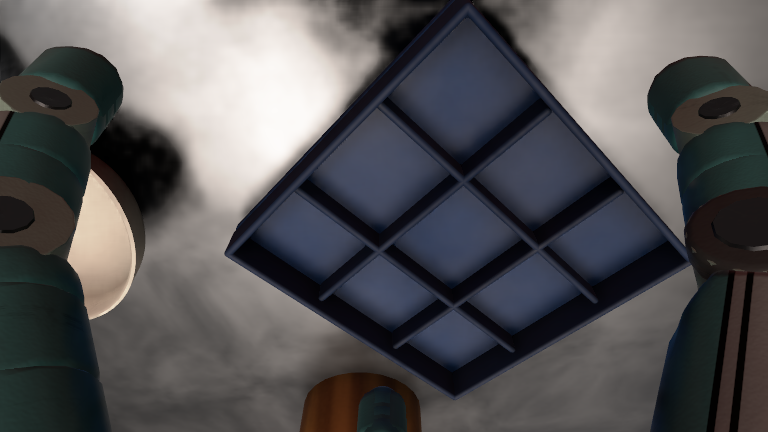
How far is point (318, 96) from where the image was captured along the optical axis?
172 millimetres

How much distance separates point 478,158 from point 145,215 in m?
0.144

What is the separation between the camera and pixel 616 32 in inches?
6.25

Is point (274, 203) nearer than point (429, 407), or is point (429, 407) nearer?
point (274, 203)

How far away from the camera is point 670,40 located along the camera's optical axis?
0.525 ft

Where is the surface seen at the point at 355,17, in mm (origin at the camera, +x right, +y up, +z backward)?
(-10, 67, -157)

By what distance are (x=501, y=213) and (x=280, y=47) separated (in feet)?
0.333

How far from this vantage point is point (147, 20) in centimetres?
15.8

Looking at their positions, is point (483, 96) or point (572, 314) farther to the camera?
point (572, 314)

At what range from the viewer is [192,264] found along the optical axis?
219 millimetres

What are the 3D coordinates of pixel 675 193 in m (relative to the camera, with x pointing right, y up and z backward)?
(0.121, 0.009, -0.194)

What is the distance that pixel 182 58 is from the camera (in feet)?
0.542

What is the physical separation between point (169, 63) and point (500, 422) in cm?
26.4

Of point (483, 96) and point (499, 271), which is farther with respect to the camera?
point (499, 271)

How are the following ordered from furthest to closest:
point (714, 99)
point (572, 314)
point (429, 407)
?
point (429, 407) > point (572, 314) > point (714, 99)

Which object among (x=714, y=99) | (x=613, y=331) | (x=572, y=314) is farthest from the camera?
(x=613, y=331)

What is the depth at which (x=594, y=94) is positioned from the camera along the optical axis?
17.1 centimetres

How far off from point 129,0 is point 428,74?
0.336 feet

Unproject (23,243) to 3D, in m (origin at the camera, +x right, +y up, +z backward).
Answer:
(-0.050, -0.004, -0.064)

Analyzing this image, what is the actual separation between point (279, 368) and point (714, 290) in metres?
0.236

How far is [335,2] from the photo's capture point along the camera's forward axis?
154mm

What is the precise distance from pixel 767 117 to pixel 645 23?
0.090m

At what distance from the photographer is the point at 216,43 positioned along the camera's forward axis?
0.162 meters
